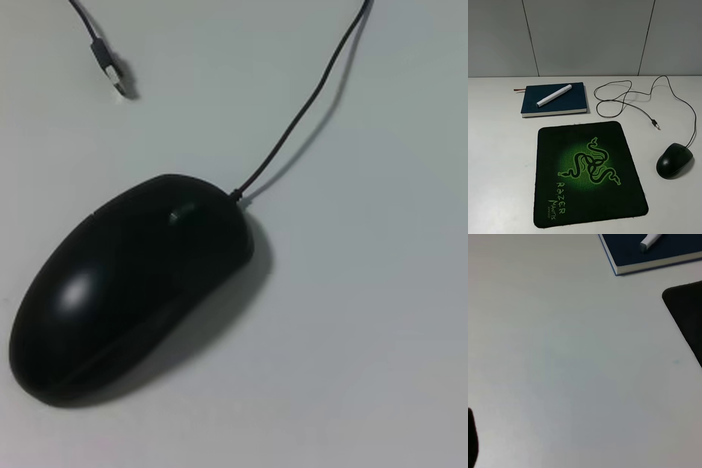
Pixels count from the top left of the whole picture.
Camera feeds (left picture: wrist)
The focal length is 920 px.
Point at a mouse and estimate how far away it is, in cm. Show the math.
Position in the image: (133, 287)
Opposite edges: (17, 379), (221, 190)
Span in the image = √((221 - 17)² + (379 - 190)²) = 278 px
Real span ≈ 11.2 cm
Depth = focal length × real span / span in the image = 920 × 11.2 / 278 = 37.1 cm
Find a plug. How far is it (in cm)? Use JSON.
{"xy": [114, 71], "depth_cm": 47.3}
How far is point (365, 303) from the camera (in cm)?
39.8
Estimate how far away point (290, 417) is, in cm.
36.9
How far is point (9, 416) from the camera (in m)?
0.375
